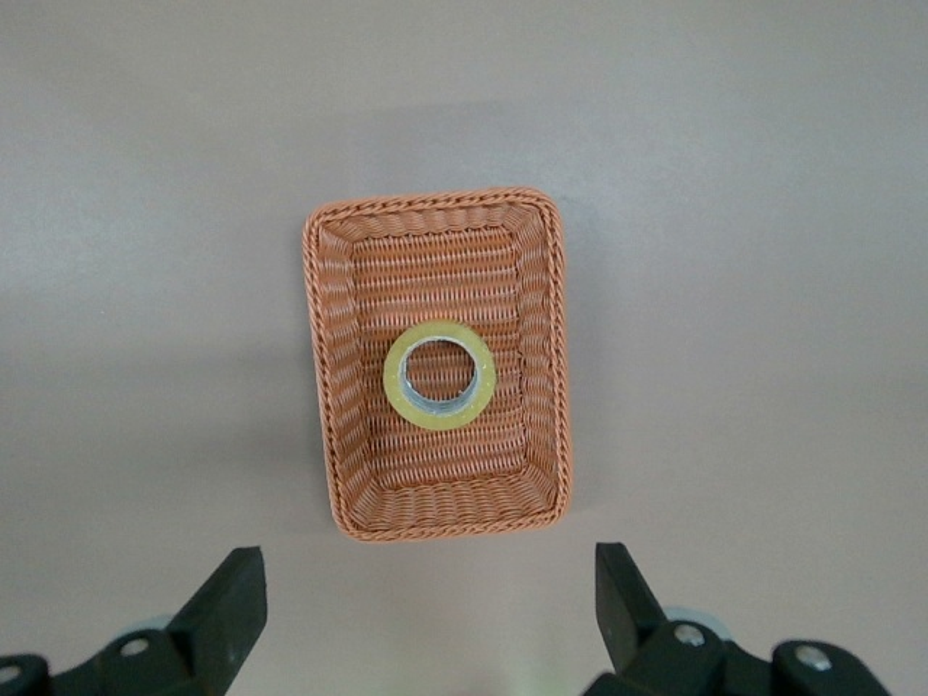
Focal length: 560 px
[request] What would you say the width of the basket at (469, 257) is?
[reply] 24.3 centimeters
